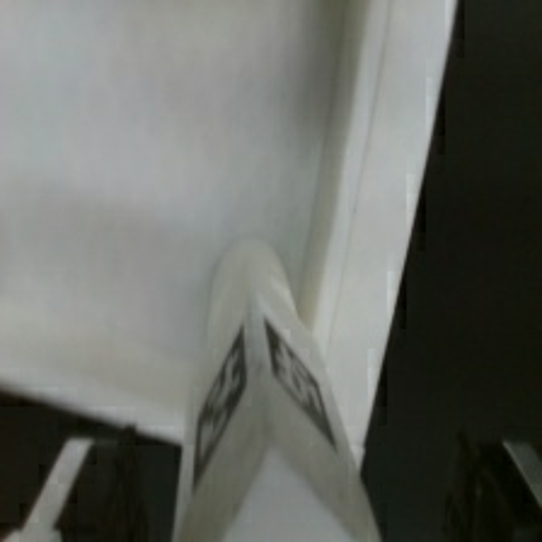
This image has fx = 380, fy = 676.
* **spatial distance the spot at [354, 185] to the spot at [456, 112] (cm):** 6
* **spatial distance the spot at [412, 470] to the spot at [310, 59] (cm):** 12
* **spatial distance the spot at [153, 289] to the spot at [49, 182] (cm):** 4
* **the spot at [456, 112] z-depth (cm):** 16
* **depth of the spot at [238, 52] (cm):** 14
* **viewer distance to the spot at [354, 185] (cm):** 13
* **camera range to the spot at [412, 470] (cm):** 19
* **camera depth of the spot at [49, 182] (cm):** 14
